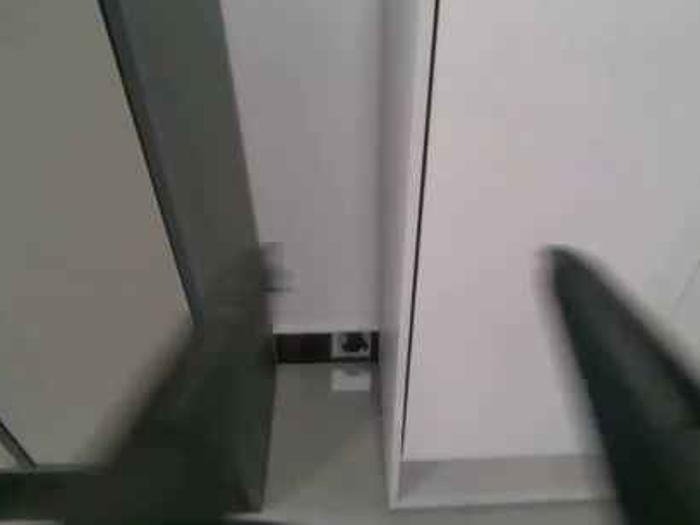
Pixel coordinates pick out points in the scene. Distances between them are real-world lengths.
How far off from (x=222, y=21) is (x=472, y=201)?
309 mm

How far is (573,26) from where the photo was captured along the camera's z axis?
0.306 m

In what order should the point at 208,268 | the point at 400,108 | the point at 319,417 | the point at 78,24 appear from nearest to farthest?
1. the point at 78,24
2. the point at 400,108
3. the point at 208,268
4. the point at 319,417

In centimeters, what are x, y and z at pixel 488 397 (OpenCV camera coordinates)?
(13.1, 12.9, 52.9)

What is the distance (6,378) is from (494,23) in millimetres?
482

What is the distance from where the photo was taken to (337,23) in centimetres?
54.6

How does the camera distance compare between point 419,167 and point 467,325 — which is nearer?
point 419,167

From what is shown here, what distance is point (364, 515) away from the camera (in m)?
0.675

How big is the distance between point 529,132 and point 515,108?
20 millimetres

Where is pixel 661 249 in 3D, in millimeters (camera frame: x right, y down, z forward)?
(232, -10, 413)

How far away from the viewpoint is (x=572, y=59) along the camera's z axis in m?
0.318

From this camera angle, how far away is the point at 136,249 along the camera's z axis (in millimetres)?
398

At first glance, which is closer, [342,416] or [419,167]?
[419,167]

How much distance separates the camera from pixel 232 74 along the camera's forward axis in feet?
1.902

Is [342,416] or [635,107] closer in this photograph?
[635,107]

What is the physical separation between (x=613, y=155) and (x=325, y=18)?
1.026 ft

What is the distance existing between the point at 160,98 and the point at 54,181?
87mm

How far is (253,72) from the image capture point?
0.579 meters

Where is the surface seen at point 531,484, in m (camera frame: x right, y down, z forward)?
(0.225, 0.278, 0.684)

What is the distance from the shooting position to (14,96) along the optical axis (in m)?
0.325

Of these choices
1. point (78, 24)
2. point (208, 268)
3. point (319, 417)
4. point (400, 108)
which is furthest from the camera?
point (319, 417)

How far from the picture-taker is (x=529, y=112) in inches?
13.31

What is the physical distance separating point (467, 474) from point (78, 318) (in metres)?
0.491
